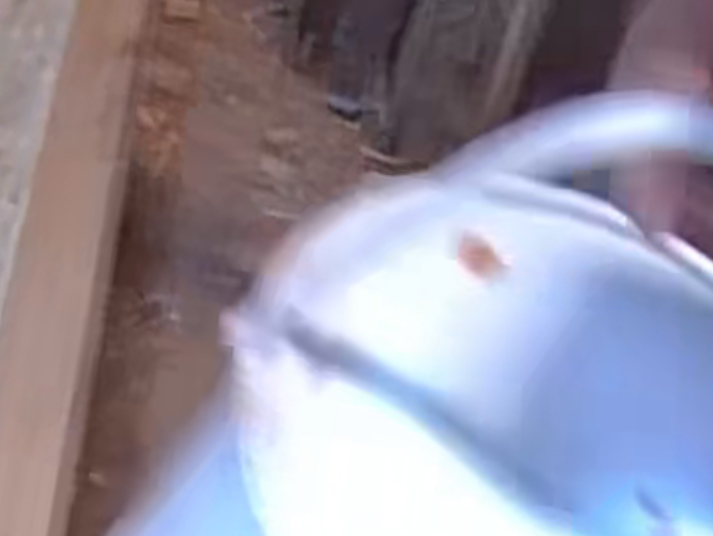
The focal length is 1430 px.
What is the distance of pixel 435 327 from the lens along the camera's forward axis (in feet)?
1.285

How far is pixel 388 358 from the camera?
37.8 centimetres

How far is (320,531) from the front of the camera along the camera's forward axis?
13.91 inches

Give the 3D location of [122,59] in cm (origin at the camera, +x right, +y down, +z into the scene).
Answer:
(-11.9, -10.6, 72.0)

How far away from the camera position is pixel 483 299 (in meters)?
0.403

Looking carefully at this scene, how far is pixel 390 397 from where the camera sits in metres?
0.370

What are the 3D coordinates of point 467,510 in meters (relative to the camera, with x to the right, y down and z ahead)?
(0.027, 0.060, 0.365)

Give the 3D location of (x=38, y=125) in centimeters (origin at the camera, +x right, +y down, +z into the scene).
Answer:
(-16.3, -7.3, 72.0)

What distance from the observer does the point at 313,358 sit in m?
0.369

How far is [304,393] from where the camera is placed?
1.200 ft

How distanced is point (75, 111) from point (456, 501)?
46.0 centimetres

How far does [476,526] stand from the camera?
0.363m

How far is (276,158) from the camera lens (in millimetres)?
1690
